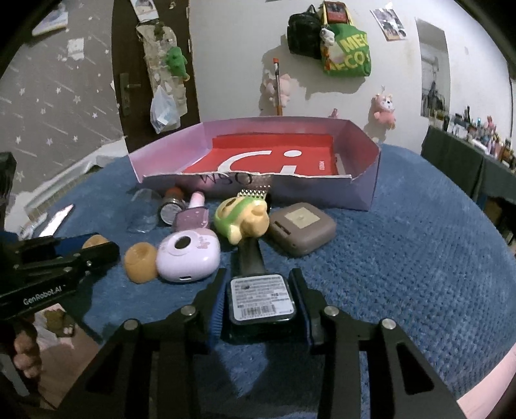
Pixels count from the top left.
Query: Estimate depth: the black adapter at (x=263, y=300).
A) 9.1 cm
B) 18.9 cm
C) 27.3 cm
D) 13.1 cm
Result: A)
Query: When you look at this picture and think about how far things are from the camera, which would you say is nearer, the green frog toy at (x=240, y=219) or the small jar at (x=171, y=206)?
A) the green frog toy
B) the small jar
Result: A)
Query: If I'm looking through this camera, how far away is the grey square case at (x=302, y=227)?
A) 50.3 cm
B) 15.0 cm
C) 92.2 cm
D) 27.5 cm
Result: B)
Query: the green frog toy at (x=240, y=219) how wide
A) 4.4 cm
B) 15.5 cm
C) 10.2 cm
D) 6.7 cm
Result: A)
